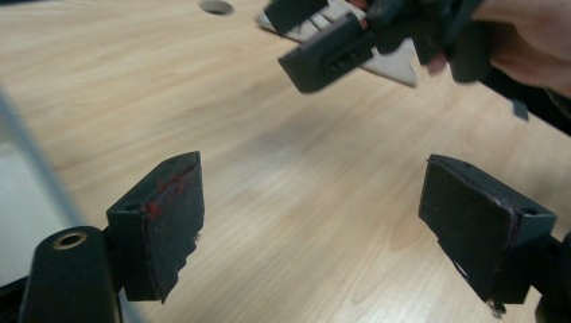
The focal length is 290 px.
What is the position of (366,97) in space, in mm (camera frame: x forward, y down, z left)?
(372, -82, -103)

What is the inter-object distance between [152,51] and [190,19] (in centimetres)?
9.3

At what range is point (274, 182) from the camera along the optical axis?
10.26 inches

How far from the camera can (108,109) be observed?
0.271m

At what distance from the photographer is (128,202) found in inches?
2.64

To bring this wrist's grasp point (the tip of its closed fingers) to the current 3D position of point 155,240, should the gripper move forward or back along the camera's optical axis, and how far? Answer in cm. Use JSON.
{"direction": "back", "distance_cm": 4.5}

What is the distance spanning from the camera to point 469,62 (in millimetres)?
193

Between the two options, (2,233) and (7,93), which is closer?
(2,233)

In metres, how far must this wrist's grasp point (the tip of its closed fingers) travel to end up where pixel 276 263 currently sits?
0.123

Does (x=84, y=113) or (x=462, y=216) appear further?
(x=84, y=113)

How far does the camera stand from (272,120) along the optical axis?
1.016ft

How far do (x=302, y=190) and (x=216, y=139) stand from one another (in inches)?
3.73

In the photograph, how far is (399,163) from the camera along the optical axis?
31.1 centimetres

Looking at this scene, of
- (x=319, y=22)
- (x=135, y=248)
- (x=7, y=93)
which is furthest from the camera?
(x=319, y=22)

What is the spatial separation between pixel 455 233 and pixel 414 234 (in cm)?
19.2

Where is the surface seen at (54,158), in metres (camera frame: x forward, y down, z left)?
(0.228, -0.003, 0.182)

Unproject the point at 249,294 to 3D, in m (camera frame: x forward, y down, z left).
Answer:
(0.198, 0.090, 0.024)

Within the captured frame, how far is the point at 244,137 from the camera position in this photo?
0.286m

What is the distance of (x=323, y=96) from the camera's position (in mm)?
355

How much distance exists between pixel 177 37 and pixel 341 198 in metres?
0.286

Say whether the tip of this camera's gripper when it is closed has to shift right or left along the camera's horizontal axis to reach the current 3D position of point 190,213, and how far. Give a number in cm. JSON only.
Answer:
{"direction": "left", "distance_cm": 3.8}

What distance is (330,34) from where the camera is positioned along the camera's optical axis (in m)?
0.130

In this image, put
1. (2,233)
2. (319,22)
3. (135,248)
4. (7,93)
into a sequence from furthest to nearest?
(319,22) > (7,93) > (2,233) > (135,248)

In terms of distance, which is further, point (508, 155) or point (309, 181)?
point (508, 155)

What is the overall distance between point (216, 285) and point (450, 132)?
327mm

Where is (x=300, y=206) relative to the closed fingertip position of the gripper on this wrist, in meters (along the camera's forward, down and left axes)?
(0.137, 0.031, -0.004)

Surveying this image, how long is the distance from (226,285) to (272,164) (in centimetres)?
11.4
